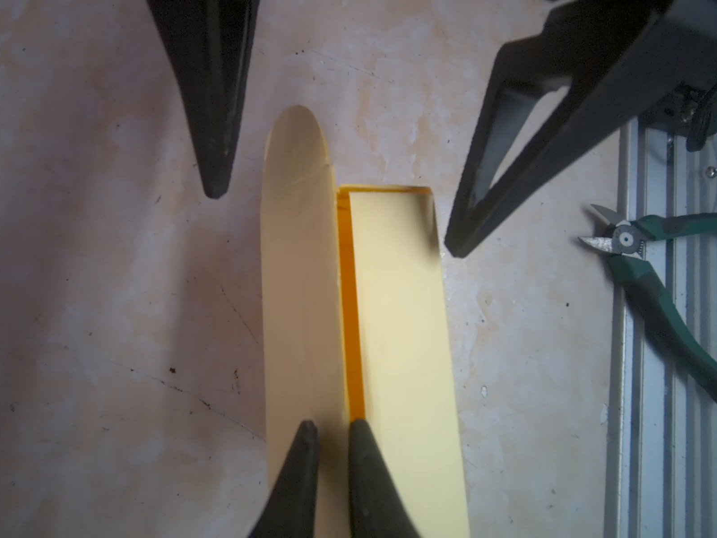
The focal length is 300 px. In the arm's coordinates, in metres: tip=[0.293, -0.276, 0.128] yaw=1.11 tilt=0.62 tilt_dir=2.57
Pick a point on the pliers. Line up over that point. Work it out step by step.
Pliers: at (633, 273)
Going straight down, the gripper lands at: (331, 441)
Error right in the picture ≈ 0.247 m
Error up in the picture ≈ 0.065 m
Picture right, in the arm's axes = (cos(yaw), sin(yaw)) = (cos(1.11), sin(1.11)) = (0.445, 0.896)
Picture up, in the arm's axes = (-sin(yaw), cos(yaw)) = (-0.896, 0.445)
Move = error right * picture right + error up * picture up = 0.247 * (0.445, 0.896) + 0.065 * (-0.896, 0.445) = (0.052, 0.250) m
Goal = tip + move = (0.293, -0.276) + (0.052, 0.250) = (0.345, -0.026) m
Distance to move = sqrt(0.052^2 + 0.250^2) = 0.255 m
Lined up to begin with (within 0.02 m)? 0.255 >= 0.02, so no
